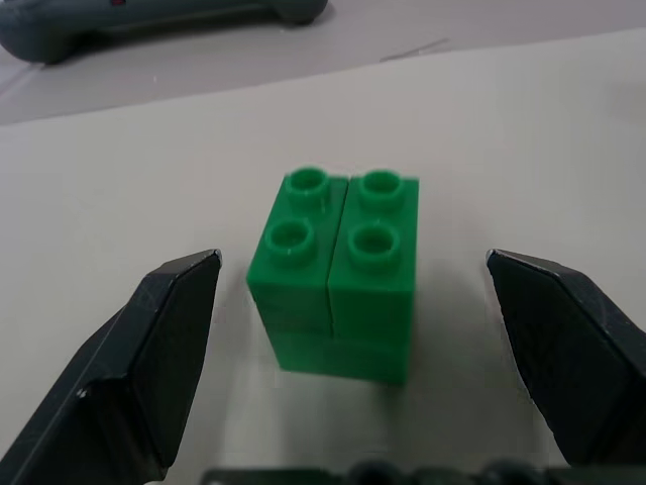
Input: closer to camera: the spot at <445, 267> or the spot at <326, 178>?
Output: spot at <326, 178>
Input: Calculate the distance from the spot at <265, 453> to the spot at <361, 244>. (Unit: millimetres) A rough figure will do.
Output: 52
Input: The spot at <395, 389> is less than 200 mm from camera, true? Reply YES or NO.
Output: YES
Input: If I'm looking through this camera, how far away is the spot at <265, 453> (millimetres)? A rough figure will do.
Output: 90
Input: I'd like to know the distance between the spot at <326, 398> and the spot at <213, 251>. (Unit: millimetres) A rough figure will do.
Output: 46
